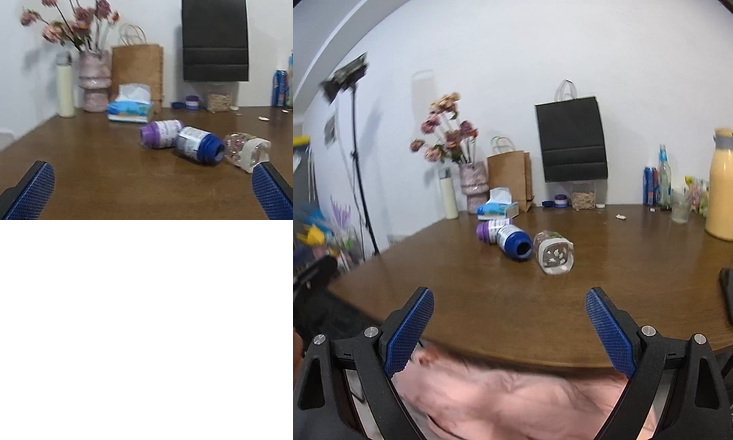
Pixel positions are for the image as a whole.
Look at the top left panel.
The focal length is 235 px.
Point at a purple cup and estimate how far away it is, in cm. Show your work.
Location: (159, 133)
Endpoints: (161, 120), (163, 148)
Size in pixels = √((163 − 161)² + (148 − 120)²) = 28 px
Real size ≈ 6.4 cm
Distance = focal length × real size / size in pixels = 235 × 6.4 / 28 = 53.7 cm
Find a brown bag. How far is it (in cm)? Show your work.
Location: (137, 71)
Endpoints: (112, 79), (163, 79)
Size in pixels = 163 − 112 = 51 px
Real size ≈ 20.7 cm
Distance = focal length × real size / size in pixels = 235 × 20.7 / 51 = 95.4 cm
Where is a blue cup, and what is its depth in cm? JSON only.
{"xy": [199, 145], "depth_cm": 44.5}
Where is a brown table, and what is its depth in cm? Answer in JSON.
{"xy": [115, 214], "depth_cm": 30.2}
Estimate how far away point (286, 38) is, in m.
0.923
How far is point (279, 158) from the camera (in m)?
0.454
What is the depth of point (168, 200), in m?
0.339
